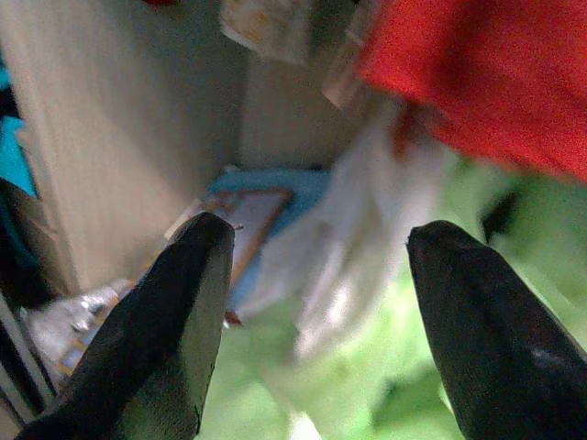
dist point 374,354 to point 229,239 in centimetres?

about 15.1 centimeters

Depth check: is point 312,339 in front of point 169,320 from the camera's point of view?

no

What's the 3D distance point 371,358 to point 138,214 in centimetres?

about 49.6 centimeters

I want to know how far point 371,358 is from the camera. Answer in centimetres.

about 21.2 centimeters

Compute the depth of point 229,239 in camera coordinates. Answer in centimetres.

about 9.5 centimeters

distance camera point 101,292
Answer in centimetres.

about 59.5 centimeters

